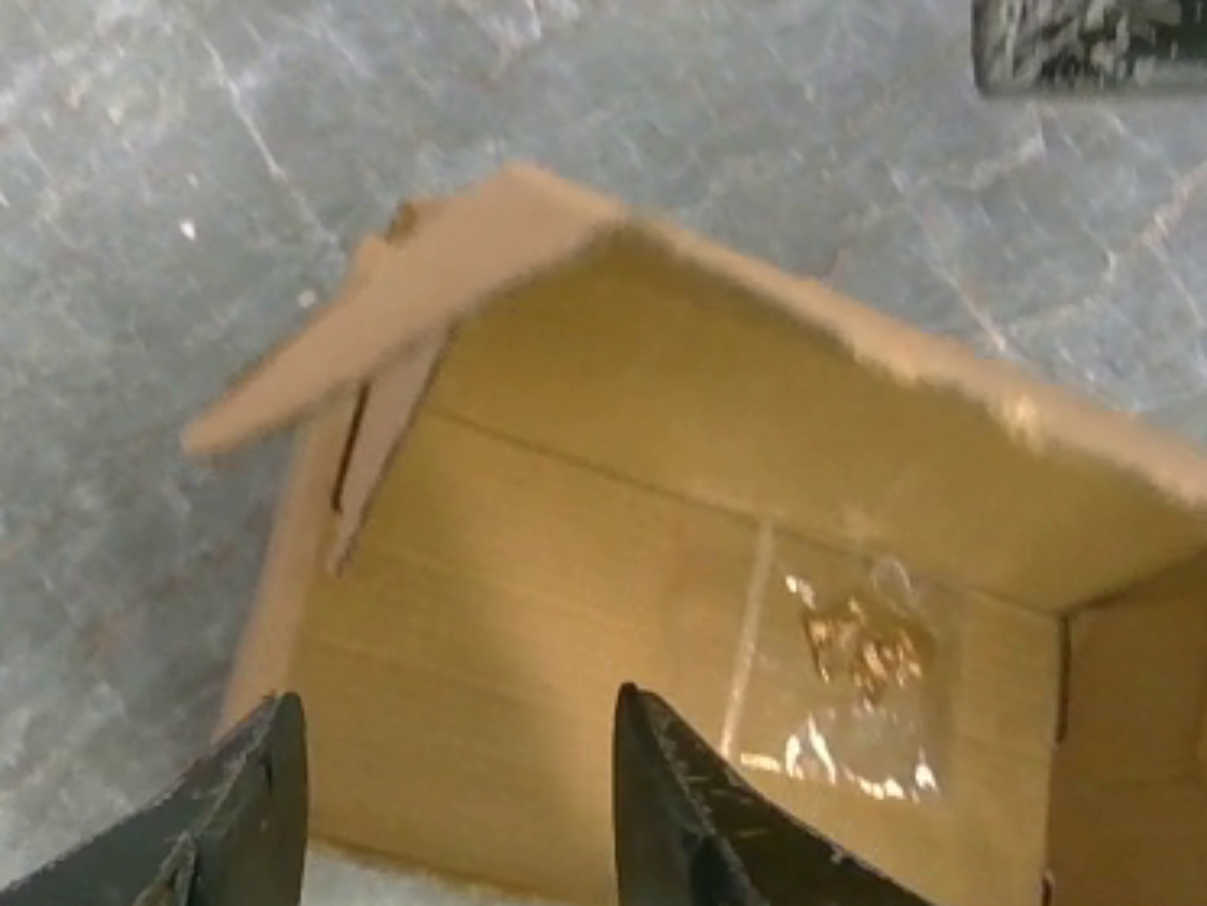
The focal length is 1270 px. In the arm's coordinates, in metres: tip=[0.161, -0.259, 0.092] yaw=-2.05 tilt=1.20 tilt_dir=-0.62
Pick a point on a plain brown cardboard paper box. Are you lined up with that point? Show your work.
Plain brown cardboard paper box: at (580, 422)
Going straight down, the gripper lands at: (310, 813)
Error right in the picture ≈ 0.048 m
Error up in the picture ≈ 0.075 m
Picture right, in the arm's axes = (cos(yaw), sin(yaw)) = (cos(-2.05), sin(-2.05)) = (-0.461, -0.887)
Picture up, in the arm's axes = (-sin(yaw), cos(yaw)) = (0.887, -0.461)
Move = error right × picture right + error up × picture up = 0.048 × (-0.461, -0.887) + 0.075 × (0.887, -0.461) = (0.044, -0.077) m
Target = tip + move = (0.161, -0.259) + (0.044, -0.077) = (0.205, -0.336) m
Distance to move = √(0.044² + (-0.077)²) = 0.089 m
Lined up (within 0.02 m)? 0.089 ≥ 0.02, so no
